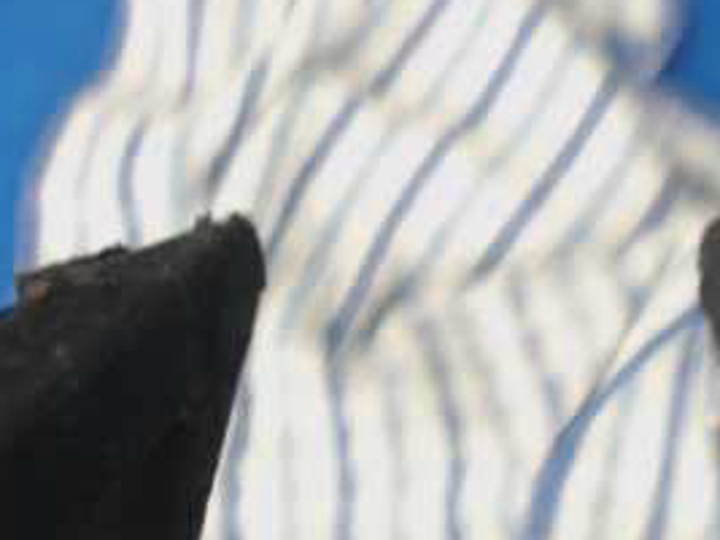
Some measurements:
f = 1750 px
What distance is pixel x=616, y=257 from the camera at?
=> Approximately 43.4 cm
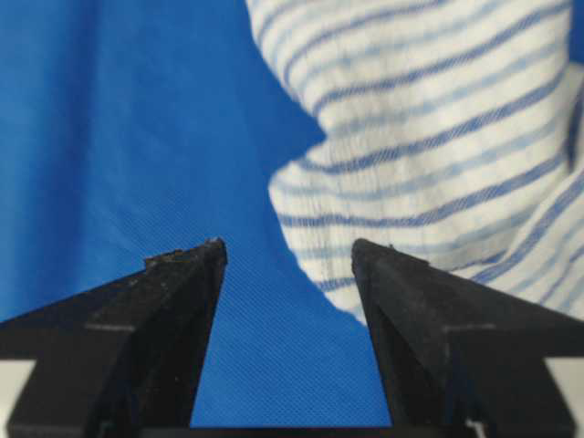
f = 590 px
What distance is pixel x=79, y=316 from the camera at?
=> Approximately 8.8 cm
